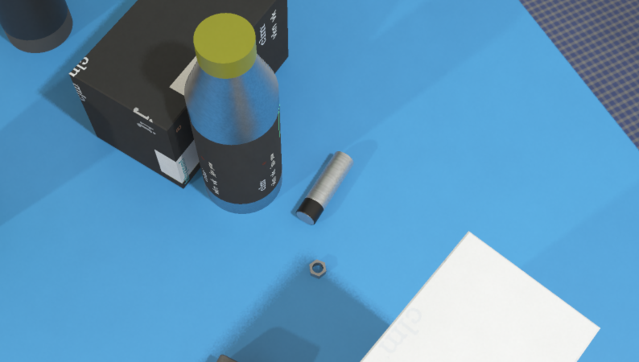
What's the 3D distance the bottle @ column 234, row 116 to the battery @ column 324, row 187 in cm?
=> about 11 centimeters
Estimate depth: the bottle @ column 234, row 116. (in cm)
=> about 41 centimeters
Determine the distance from the nut @ column 319, row 264 to the point at column 131, row 356. (in cm)
=> about 12 centimeters
I want to know how far the box @ column 158, row 67 is from the camera. (in cm)
=> about 47 centimeters
depth from camera for the battery @ column 324, row 187
(in cm)
=> about 51 centimeters
what is distance of the nut @ column 319, row 264 to the camera
(in cm)
=> about 50 centimeters
